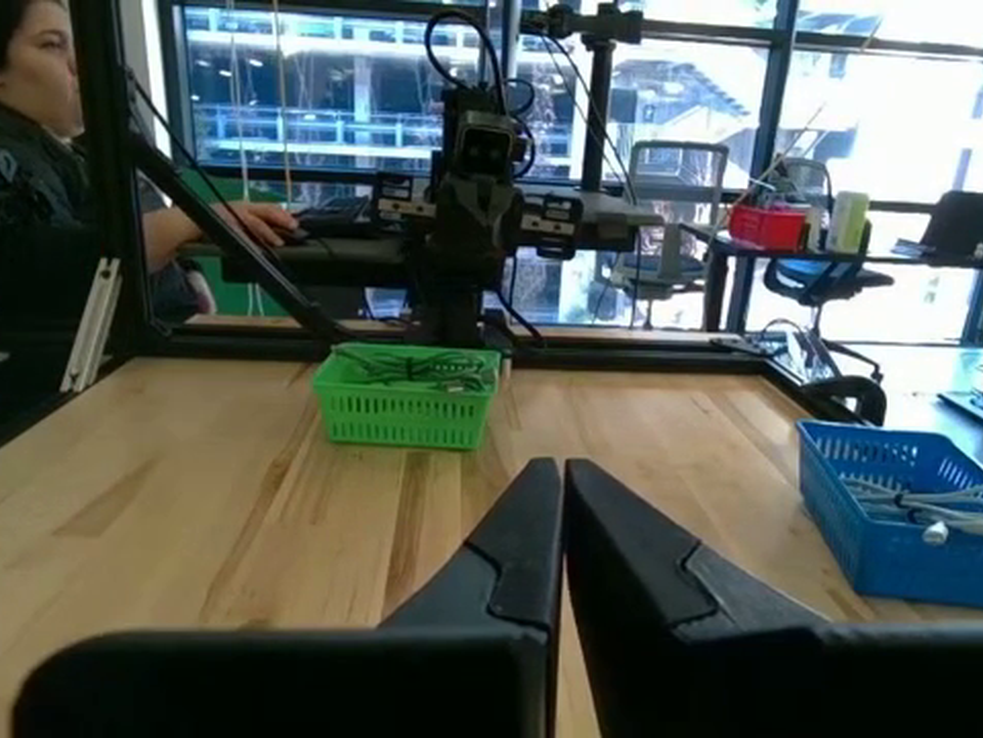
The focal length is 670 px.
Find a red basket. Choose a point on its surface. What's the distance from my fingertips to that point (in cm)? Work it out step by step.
Where the fingertips would meet: pixel (571, 483), depth: about 10.9 cm
Red basket: pixel (768, 228), depth: about 227.5 cm
Ahead = object depth - fingertip depth = 227.5 - 10.9 = 216.6 cm
Right of the fingertips: about 88.7 cm
Down from the fingertips: about -50.4 cm
Straight-line distance = sqrt(ahead^2 + right^2 + down^2) = sqrt(216.6^2 + 88.7^2 + (-50.4)^2) = 239.4 cm
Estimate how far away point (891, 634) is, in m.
0.035
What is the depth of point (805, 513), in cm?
49.4
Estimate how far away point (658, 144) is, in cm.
313.7
